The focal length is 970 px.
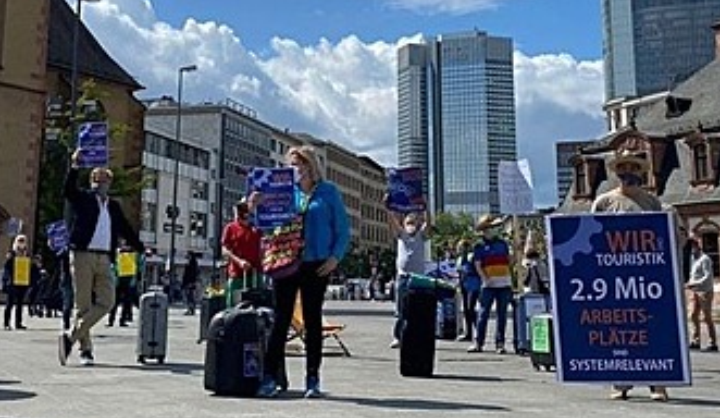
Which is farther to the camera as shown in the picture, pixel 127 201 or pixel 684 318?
pixel 127 201

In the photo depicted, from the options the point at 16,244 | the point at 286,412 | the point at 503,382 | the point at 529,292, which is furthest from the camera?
the point at 16,244

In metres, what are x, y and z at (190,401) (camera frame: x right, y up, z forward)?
(-1.39, -1.57, 7.95)

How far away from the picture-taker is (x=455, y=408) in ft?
25.3

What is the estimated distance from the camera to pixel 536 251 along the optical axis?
16.6 meters

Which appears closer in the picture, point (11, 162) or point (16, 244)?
point (16, 244)

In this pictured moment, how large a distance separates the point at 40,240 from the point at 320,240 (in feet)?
115

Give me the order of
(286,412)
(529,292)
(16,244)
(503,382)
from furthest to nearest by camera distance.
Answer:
(16,244), (529,292), (503,382), (286,412)

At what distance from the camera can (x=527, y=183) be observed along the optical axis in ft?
59.2

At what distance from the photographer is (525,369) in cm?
1215

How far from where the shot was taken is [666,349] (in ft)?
28.6

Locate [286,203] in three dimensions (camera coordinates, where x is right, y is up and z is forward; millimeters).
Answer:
(-1318, 100, 17158)

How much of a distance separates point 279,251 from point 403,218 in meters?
7.48

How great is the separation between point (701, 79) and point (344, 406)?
48.9 meters

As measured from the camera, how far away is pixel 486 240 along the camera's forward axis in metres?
15.0

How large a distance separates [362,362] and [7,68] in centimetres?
3039

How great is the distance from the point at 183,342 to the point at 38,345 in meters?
2.65

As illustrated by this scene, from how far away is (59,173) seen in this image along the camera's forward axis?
140 feet

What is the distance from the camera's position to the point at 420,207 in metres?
17.7

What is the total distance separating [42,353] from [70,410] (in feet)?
21.8

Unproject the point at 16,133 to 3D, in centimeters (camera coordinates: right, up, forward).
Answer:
(-1397, 305, 3883)

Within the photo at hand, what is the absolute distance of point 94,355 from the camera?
43.7ft

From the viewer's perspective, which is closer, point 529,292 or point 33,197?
point 529,292
